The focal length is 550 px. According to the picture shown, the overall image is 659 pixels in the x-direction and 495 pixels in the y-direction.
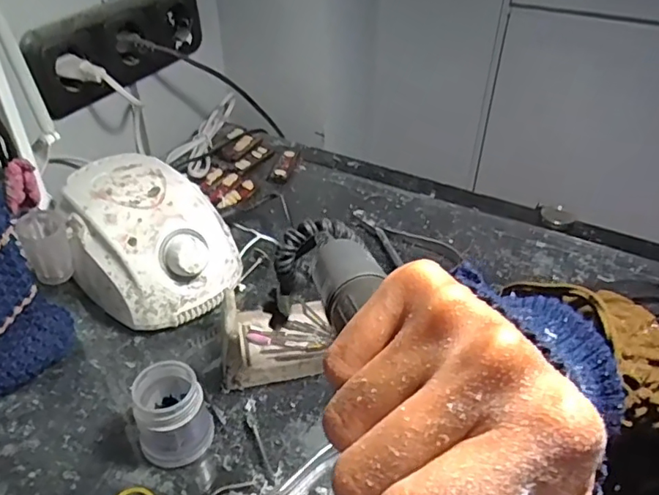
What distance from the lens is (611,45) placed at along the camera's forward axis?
0.654 meters

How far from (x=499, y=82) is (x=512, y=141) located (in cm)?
13.9

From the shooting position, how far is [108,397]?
373mm

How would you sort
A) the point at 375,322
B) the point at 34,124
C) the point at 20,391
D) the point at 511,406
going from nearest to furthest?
the point at 511,406 < the point at 375,322 < the point at 20,391 < the point at 34,124

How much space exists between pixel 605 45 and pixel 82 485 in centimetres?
69.0

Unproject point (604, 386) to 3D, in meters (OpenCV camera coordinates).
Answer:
(0.094, 0.048, 0.190)

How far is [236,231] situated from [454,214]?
21.0cm

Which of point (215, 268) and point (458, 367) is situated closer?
point (458, 367)

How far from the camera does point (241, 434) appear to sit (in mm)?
352

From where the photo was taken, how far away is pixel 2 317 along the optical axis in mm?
345

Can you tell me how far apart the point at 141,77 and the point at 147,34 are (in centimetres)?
4.4

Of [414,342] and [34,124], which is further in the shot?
[34,124]

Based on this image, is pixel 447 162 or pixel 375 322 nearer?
pixel 375 322

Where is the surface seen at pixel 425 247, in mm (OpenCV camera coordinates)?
(87, 0, 498)

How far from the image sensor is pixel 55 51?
47.8 centimetres

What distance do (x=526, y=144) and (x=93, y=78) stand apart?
26.82 inches

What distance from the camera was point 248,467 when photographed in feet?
1.096

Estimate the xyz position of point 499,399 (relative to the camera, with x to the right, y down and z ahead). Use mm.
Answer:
(39, 35, 128)

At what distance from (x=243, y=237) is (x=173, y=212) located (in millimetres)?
108

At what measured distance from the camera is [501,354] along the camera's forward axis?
5.02 inches

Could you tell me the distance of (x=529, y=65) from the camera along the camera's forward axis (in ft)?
2.450

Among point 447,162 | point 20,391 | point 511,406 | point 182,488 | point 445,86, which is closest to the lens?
point 511,406

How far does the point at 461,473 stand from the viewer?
0.399ft
